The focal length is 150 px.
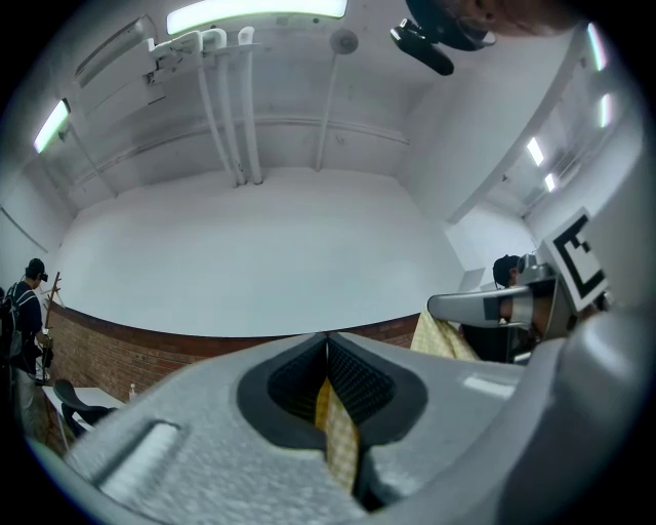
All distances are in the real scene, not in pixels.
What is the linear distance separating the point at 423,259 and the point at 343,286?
0.797 m

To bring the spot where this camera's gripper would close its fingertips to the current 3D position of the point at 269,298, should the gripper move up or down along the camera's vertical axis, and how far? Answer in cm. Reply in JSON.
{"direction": "down", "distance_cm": 18.5}

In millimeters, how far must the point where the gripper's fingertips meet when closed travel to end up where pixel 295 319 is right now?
831

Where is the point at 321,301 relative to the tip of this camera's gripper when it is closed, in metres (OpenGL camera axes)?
(-0.045, -0.208, -0.825)

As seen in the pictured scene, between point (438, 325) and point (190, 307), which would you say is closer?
point (438, 325)

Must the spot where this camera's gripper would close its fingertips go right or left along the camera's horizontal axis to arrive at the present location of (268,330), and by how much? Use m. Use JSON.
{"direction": "left", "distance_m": 0.345}

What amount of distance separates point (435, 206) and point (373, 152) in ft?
2.982

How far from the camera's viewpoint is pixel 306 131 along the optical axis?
125.7 centimetres

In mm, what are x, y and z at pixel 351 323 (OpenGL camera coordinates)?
(145, -391, -901)

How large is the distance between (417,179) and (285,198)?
145.2 centimetres

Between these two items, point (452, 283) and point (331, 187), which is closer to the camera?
point (452, 283)

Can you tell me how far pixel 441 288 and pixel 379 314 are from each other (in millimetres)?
658

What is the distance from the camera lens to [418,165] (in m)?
1.425

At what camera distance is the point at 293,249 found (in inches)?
42.17

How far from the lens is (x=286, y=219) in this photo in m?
1.183

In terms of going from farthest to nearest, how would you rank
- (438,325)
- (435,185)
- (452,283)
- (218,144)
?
(435,185) → (452,283) → (218,144) → (438,325)

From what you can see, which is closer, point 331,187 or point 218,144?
point 218,144

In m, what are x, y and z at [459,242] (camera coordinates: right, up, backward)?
(1.186, 0.154, -1.136)

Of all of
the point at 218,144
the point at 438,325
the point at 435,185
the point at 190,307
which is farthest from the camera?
the point at 435,185

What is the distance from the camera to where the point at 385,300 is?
1004 mm

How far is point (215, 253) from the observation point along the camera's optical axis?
37.60 inches

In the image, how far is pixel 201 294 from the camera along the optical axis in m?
0.814

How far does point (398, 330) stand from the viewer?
1046mm

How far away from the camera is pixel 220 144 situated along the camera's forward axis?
91.6cm

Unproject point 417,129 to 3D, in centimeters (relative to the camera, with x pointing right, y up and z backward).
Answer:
(101.5, 146.3, -128.3)

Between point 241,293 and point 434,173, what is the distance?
197.7cm

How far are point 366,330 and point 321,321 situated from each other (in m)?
0.365
